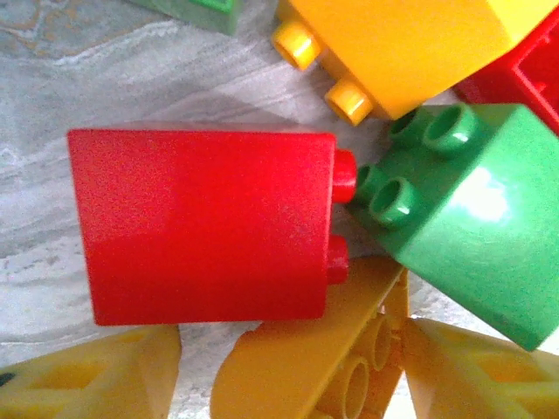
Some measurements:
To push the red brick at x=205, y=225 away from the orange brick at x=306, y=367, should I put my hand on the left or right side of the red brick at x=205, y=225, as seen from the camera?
Right.
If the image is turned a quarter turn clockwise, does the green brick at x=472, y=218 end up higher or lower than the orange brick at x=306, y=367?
Lower.
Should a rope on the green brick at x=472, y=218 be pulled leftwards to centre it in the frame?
Yes.
